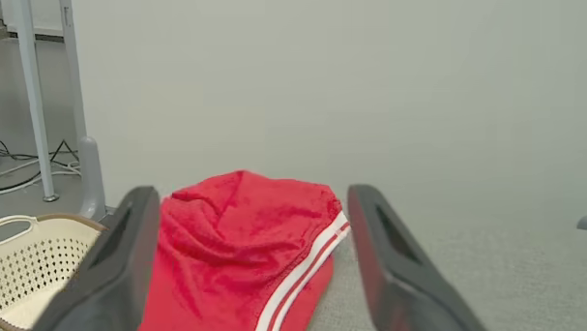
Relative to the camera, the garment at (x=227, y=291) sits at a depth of 324mm.
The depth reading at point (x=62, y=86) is 2105mm.
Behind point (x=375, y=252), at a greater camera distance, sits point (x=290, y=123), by 793mm.
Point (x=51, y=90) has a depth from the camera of 2065mm.
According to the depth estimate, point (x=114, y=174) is 1032mm from the camera.
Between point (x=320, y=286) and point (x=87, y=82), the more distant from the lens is point (x=87, y=82).
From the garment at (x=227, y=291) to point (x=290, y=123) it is 581mm.
